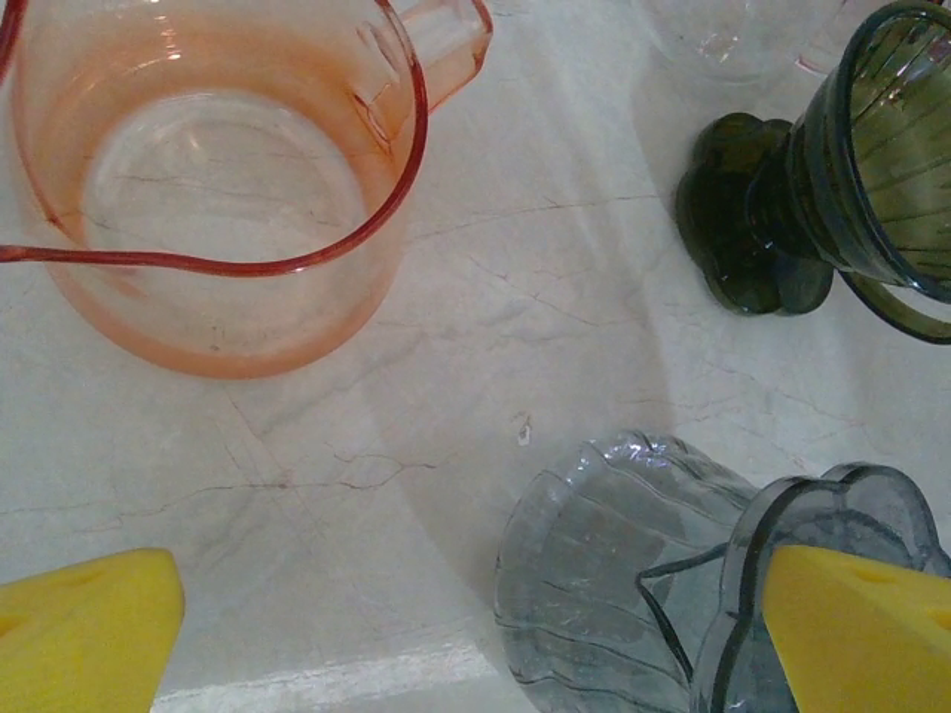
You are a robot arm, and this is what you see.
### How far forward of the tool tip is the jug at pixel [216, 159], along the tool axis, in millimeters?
Looks like 129 millimeters.

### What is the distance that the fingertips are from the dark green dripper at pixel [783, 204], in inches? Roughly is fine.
8 inches in a straight line.

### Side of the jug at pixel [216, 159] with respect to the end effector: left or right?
Left for the jug at pixel [216, 159].

